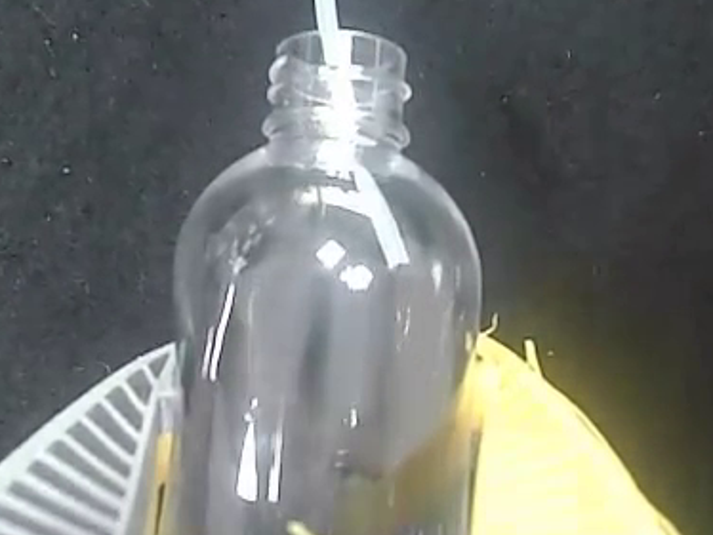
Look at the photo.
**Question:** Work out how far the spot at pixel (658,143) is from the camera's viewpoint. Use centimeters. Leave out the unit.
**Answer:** 17.5

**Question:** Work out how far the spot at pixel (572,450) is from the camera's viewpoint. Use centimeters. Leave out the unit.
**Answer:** 10.5

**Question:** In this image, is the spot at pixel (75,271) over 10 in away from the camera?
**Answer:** no

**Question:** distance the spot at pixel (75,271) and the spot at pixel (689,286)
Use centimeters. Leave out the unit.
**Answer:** 12.5

